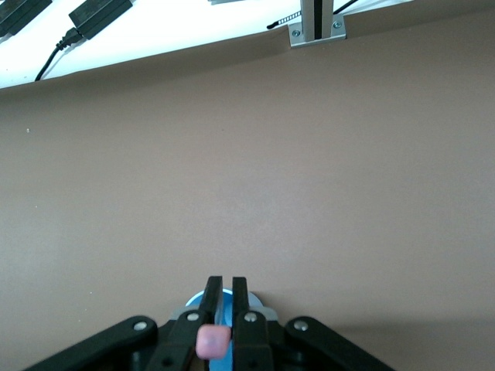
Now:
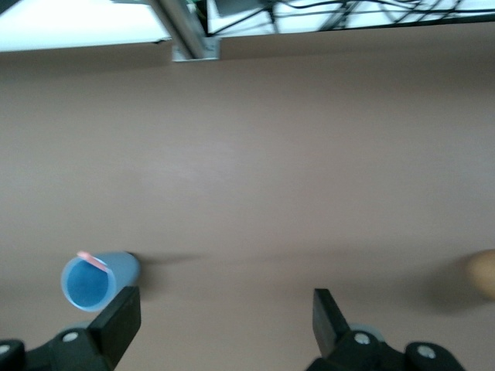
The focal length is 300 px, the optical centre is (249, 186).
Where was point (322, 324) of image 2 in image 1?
on the gripper
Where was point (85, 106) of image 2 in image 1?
[183, 110]
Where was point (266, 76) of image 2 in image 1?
[413, 46]
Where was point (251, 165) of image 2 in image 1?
[413, 156]
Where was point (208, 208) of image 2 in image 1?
[358, 218]
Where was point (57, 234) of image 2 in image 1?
[147, 270]
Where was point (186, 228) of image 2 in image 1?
[329, 249]
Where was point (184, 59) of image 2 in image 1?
[305, 41]
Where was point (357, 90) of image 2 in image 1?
out of view
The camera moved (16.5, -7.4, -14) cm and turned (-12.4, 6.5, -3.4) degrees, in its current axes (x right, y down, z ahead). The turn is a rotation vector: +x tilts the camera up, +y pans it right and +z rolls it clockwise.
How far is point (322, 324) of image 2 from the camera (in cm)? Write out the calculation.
Match in image 1: it moves with the camera, so can't triangulate
Depth ≈ 12.8 cm
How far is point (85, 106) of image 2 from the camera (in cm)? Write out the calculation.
Match in image 1: (183, 110)
Lens distortion: small
With the camera's turn undone = (183, 110) rotated by (12.4, -6.5, 3.4) degrees = (146, 26)
Parallax in y = 26 - 106 = -80 px
Pixels from centre = 26 - 186 = -160 px
Depth = (focal length · move down - pixels from centre · move ahead) / parallax = (300 · (-7.4) - (-160) · (-14)) / (-80) = (-2220 - 2240) / (-80) = -4460 / (-80) = 55.8 cm
